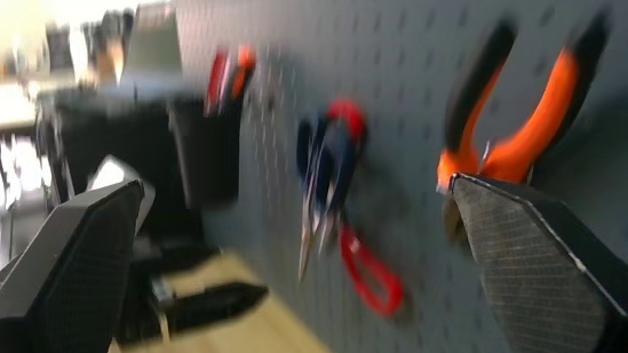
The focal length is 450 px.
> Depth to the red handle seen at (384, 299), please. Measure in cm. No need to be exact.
36 centimeters
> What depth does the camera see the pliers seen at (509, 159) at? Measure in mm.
223 millimeters
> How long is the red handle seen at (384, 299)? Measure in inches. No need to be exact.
3 inches
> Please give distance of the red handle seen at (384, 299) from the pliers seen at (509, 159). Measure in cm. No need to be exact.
18 centimeters
